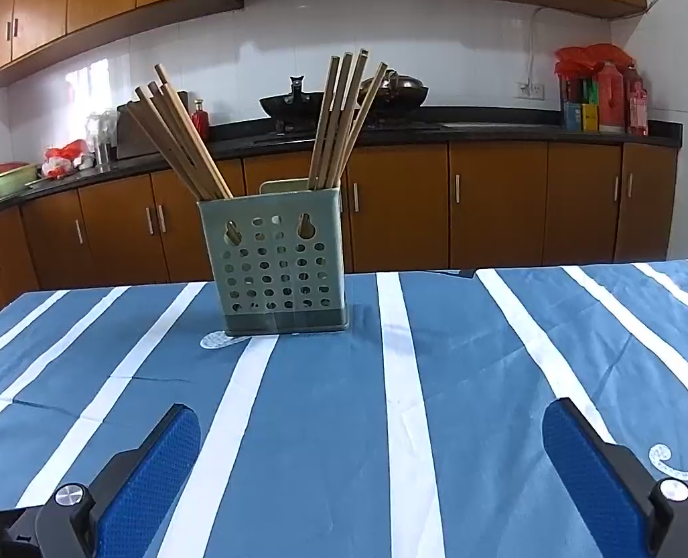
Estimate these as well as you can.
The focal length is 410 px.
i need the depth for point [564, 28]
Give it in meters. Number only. 1.676
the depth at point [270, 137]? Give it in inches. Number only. 62.4
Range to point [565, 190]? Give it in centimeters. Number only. 146.0
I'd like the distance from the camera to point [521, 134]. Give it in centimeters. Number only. 138.9
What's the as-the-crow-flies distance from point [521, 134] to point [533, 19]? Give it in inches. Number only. 35.9
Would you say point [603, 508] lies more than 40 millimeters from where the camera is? yes
